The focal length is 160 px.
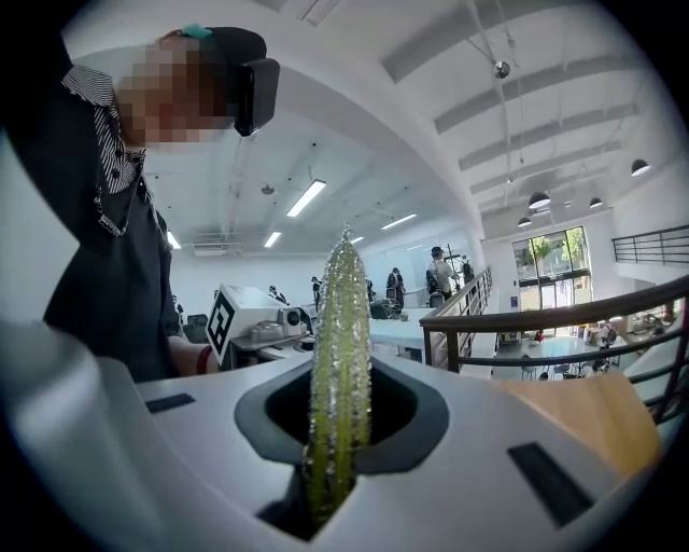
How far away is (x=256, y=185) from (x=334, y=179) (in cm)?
168.8

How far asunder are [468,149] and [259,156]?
13.570 feet

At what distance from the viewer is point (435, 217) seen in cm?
483.3

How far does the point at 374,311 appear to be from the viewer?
1.978 metres

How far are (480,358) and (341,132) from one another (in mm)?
1456

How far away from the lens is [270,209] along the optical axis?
4.021 m

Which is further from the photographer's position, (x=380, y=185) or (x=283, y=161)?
(x=380, y=185)

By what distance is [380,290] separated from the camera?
622.1 cm

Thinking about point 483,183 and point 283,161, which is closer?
point 283,161

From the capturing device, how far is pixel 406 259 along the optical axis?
18.324 feet

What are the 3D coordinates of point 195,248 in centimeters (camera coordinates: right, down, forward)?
(-437.6, -70.7, 373.0)

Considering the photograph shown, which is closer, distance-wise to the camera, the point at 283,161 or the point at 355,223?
the point at 283,161

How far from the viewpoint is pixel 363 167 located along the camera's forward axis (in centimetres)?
307.1

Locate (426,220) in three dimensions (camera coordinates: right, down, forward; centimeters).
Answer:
(276.4, -176.9, 503.2)

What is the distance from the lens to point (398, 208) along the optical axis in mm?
5240

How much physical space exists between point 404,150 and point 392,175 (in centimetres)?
295.5

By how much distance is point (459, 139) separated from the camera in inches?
87.46
